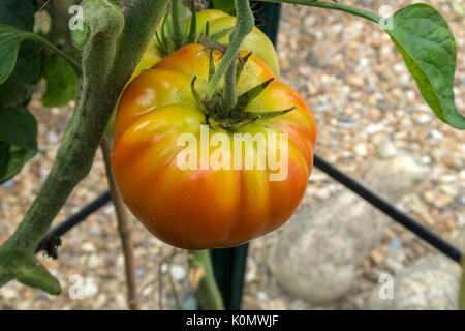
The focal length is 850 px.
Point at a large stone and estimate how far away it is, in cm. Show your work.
Position in the image: (338, 234)
Edges: (284, 288), (412, 159)
Apparent size = √((412 − 284)² + (288 − 159)²) = 182 px
True size ≈ 20.0 cm
Distance from the camera = focal length × true size ÷ apparent size = 850 × 20.0 ÷ 182 = 93.4 cm
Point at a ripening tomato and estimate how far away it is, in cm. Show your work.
Position in the image: (210, 186)
Edges: (115, 126), (305, 182)
Apparent size = √((305 − 115)² + (182 − 126)²) = 198 px
True size ≈ 9.0 cm
Distance from the camera = focal length × true size ÷ apparent size = 850 × 9.0 ÷ 198 = 38.6 cm
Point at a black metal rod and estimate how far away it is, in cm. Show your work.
Position in the image: (390, 210)
Edges: (313, 158), (460, 258)
Apparent size = √((460 − 313)² + (258 − 158)²) = 178 px
True size ≈ 12.4 cm
Distance from the camera = focal length × true size ÷ apparent size = 850 × 12.4 ÷ 178 = 59.2 cm
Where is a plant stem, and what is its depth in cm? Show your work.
Position in the image: (123, 229)
Edges: (104, 138), (137, 309)
Apparent size = √((137 − 104)² + (309 − 138)²) = 174 px
True size ≈ 12.1 cm
Distance from the camera = focal length × true size ÷ apparent size = 850 × 12.1 ÷ 174 = 59.1 cm
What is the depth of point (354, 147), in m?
1.153
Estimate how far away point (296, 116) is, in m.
0.403
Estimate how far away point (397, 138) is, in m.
1.151
